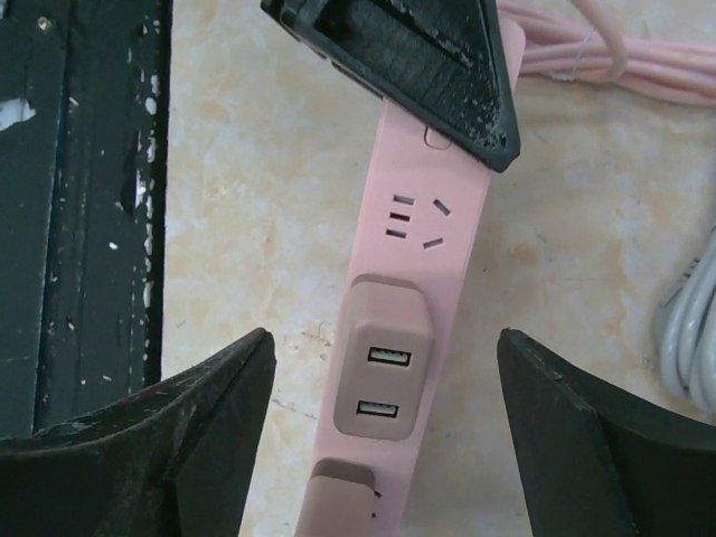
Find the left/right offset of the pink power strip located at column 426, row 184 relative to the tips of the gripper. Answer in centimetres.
right 1.3 cm
